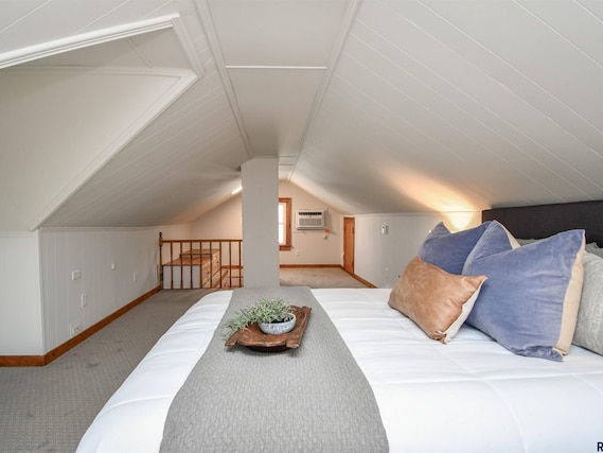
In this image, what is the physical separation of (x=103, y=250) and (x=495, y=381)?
3750 mm

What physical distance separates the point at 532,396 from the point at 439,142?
1650 millimetres

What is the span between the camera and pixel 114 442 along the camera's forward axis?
871mm

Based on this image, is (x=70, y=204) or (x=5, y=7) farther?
(x=70, y=204)

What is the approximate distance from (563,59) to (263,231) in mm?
3547

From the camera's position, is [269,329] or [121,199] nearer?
[269,329]

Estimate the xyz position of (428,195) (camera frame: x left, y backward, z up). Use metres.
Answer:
(-1.28, -3.35, 0.31)

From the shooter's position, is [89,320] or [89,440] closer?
[89,440]

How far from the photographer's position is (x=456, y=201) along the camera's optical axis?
3.14m

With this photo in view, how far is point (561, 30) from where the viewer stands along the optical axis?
1.16 m

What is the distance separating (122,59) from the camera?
5.99 feet

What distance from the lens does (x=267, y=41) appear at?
178 cm

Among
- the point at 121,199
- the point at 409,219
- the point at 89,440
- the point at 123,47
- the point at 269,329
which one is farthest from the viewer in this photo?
the point at 409,219

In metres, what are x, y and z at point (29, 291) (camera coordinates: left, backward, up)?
(2.17, -2.51, -0.51)

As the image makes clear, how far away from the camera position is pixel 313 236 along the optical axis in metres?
8.20

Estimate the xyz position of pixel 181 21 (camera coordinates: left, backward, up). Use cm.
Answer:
(57, -153, 98)

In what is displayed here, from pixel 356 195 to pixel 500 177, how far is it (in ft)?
9.31

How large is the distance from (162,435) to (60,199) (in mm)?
2106

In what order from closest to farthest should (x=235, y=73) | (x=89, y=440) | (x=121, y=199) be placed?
(x=89, y=440) < (x=235, y=73) < (x=121, y=199)

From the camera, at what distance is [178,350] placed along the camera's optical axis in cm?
133

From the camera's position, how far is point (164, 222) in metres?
5.50

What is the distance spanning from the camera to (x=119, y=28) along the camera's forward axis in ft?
4.50

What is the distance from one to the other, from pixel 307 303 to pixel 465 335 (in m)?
0.86
